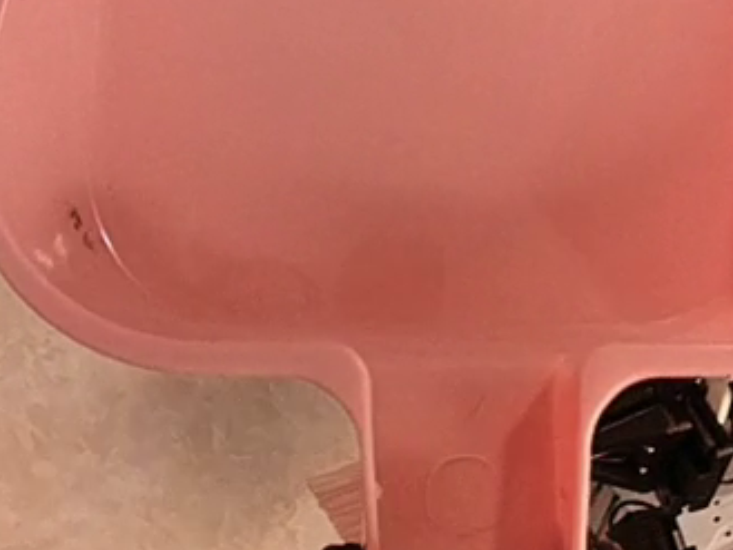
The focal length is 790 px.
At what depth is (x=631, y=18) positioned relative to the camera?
12.7cm

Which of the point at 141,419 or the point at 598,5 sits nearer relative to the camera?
the point at 598,5

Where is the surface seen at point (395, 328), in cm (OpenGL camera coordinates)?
(0.5, -0.8, -12.4)

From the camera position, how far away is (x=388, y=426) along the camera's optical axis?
0.086 m

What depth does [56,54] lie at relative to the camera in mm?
114

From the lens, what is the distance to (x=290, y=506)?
61.6 centimetres

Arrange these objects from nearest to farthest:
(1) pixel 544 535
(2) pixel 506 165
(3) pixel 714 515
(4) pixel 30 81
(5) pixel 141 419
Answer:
(1) pixel 544 535 → (4) pixel 30 81 → (2) pixel 506 165 → (5) pixel 141 419 → (3) pixel 714 515

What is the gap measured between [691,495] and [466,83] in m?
0.393

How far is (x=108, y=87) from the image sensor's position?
12.6cm

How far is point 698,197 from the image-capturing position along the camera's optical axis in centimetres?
12.5

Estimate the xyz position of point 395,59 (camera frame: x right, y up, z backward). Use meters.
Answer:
(0.005, 0.036, -0.127)

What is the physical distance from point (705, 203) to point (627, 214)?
0.047ft

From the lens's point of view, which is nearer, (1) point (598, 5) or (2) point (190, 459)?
(1) point (598, 5)

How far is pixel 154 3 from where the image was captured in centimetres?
12.7

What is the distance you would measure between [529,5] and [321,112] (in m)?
0.040

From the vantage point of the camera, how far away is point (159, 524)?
1.719 ft

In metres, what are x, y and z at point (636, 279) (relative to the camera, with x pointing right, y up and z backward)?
(0.044, -0.001, -0.125)

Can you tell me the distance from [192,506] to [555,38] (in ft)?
1.641

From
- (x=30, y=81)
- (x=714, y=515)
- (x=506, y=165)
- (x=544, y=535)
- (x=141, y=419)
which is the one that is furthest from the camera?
(x=714, y=515)

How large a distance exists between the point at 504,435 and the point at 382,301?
4.3 cm

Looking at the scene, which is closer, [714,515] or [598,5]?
[598,5]

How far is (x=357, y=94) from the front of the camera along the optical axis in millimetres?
126
